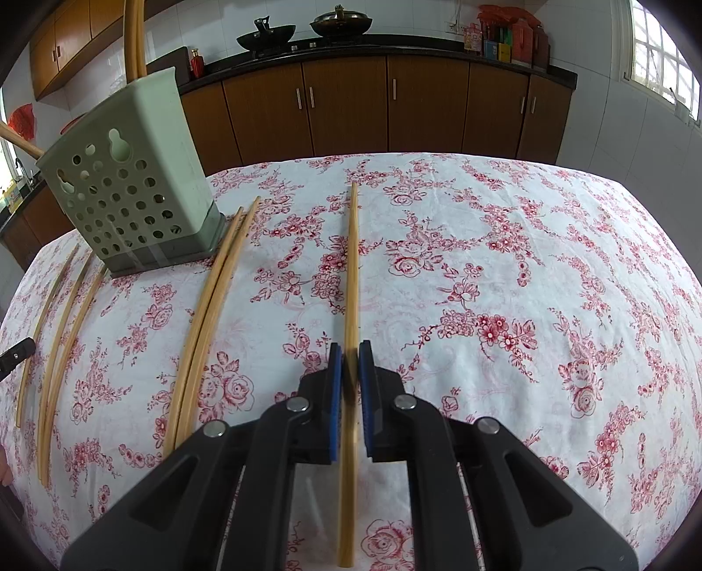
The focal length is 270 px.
Check which of the surface at (140, 433) and the surface at (354, 233) is farther from the camera.
Probably the surface at (354, 233).
So how far away from us is the surface at (463, 377) in this picture?
It's 0.117 m away.
Let me know the depth of the surface at (508, 289).
Close to 0.150 m.
I'd like the distance from the camera to the surface at (311, 175).
Somewhere near 0.253 m.
